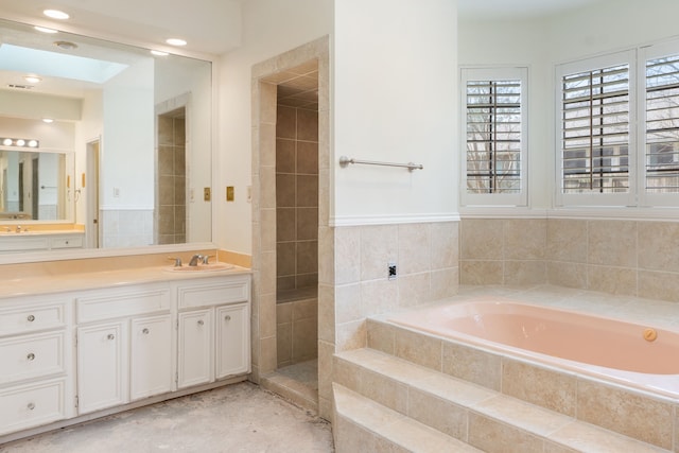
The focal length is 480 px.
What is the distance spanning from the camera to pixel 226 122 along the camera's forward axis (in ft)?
11.4

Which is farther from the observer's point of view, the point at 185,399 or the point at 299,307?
the point at 299,307

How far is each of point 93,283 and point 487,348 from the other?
209 cm

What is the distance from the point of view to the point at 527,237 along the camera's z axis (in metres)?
3.85

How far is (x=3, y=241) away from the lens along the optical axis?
9.04 feet

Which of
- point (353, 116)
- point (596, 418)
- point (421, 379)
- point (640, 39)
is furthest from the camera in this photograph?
point (640, 39)

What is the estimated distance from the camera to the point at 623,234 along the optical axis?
3.43m

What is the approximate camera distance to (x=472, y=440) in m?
1.93

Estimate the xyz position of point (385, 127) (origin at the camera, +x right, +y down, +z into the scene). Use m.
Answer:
(0.27, -0.59, 2.85)

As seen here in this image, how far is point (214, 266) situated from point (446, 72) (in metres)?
2.06

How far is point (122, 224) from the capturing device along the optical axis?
3.19m

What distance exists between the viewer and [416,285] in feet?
10.0

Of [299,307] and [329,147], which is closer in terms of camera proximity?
[329,147]

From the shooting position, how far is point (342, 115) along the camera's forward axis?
262 centimetres

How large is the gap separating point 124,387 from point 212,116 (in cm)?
194

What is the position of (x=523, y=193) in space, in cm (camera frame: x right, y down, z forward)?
(149, -27, 388)

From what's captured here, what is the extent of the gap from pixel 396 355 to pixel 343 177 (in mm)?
1007

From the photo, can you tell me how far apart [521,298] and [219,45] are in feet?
8.91

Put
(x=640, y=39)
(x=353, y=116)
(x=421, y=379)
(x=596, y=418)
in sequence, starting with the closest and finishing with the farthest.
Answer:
(x=596, y=418) < (x=421, y=379) < (x=353, y=116) < (x=640, y=39)

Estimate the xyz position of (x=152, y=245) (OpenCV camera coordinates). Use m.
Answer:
(-1.29, 0.13, 3.30)

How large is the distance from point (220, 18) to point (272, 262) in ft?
5.51

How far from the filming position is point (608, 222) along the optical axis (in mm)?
3498

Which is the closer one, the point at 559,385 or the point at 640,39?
the point at 559,385
